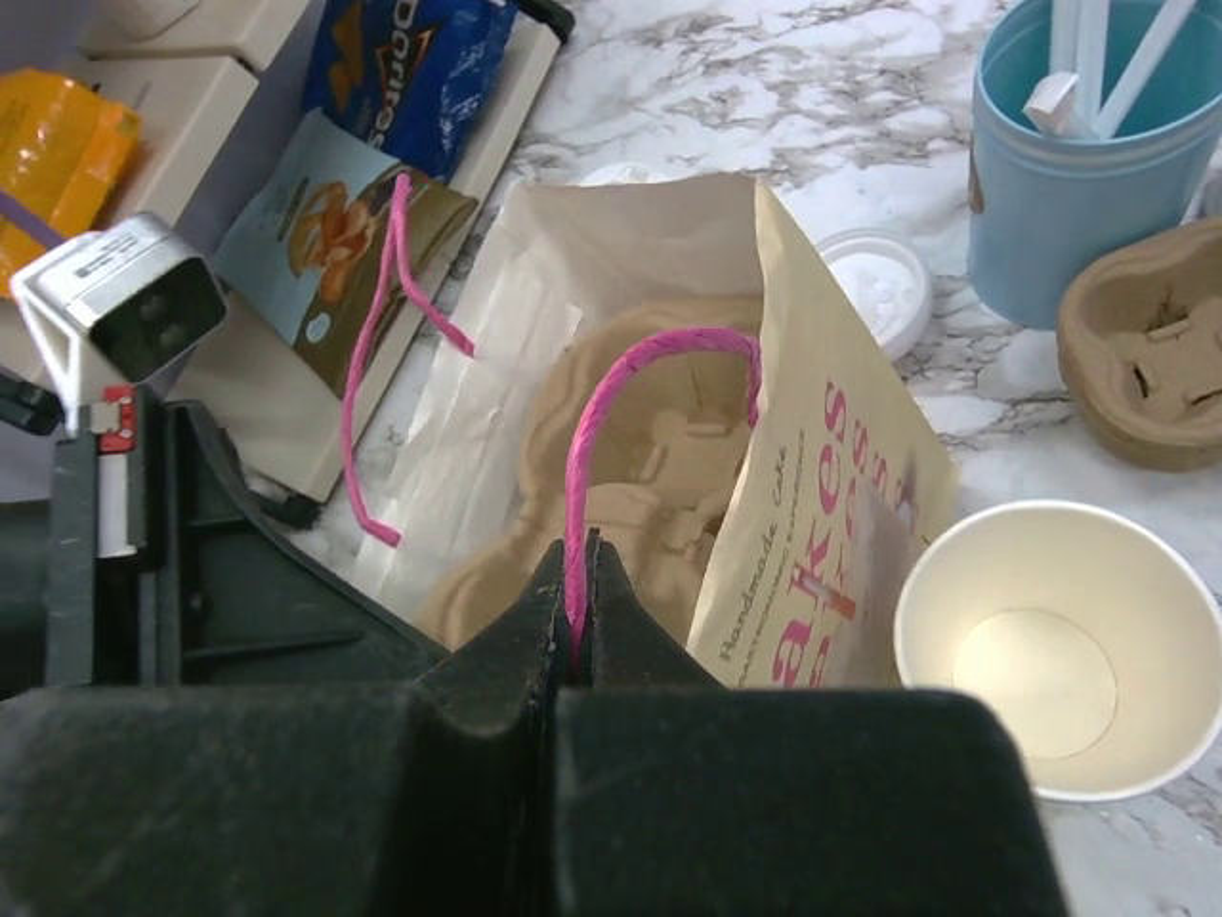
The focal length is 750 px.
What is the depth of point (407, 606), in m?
0.28
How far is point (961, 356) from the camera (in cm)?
46.1
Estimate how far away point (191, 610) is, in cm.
21.0
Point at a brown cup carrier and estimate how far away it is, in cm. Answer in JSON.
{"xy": [1138, 325], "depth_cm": 38.2}
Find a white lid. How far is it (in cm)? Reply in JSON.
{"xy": [881, 272], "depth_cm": 47.4}
